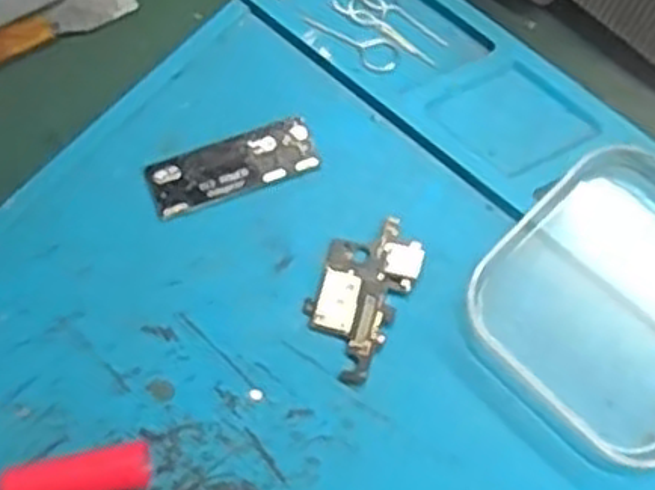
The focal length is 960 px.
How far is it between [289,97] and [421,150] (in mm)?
38

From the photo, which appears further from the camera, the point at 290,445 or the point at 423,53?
the point at 423,53

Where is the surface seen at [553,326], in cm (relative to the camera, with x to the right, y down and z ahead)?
(5.5, 2.0, 23.6)

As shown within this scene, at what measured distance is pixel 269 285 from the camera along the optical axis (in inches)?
9.47

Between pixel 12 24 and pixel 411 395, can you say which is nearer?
pixel 411 395

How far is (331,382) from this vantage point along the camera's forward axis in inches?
9.18

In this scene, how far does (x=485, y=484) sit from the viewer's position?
0.741 feet

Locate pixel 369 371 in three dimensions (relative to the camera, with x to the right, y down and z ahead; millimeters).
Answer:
(10, 31, 233)

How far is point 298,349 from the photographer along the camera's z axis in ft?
0.773

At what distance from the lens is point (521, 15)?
270 mm

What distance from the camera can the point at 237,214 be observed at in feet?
0.806

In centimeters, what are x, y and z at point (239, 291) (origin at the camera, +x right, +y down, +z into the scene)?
(-2.2, 1.2, 24.0)

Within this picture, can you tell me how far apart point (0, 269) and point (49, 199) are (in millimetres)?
21

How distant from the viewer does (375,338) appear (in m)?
0.235

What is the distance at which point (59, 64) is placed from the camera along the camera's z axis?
259mm

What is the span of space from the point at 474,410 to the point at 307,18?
115mm

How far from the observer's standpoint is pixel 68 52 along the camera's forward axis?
0.261m

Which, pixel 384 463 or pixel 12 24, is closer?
pixel 384 463

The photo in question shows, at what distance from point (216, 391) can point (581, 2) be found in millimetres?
144

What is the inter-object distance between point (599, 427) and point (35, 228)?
5.79 inches
